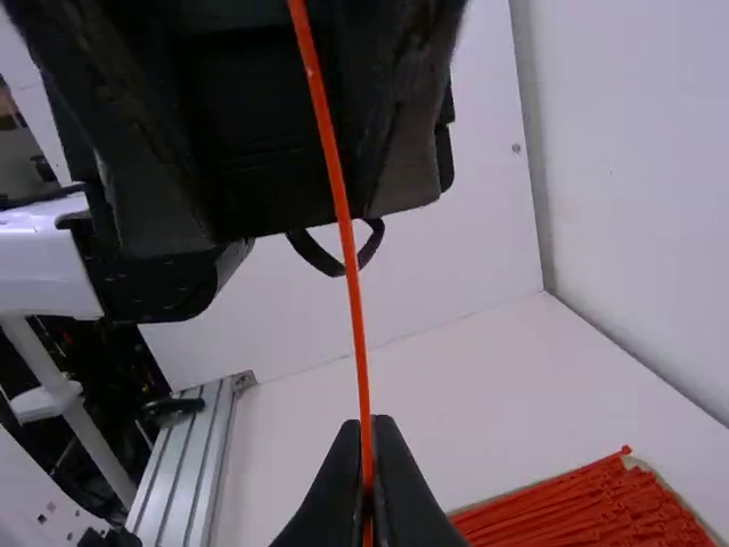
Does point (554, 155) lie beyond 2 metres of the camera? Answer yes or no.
No.

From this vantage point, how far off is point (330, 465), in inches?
Depth: 2.8 inches.

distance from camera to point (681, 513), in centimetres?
Somewhere near 46.1 centimetres.

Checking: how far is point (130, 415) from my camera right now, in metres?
I'd estimate 1.594 metres.

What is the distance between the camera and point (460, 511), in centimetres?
52.8 centimetres or so.

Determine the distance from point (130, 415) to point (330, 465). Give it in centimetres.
180.1 centimetres

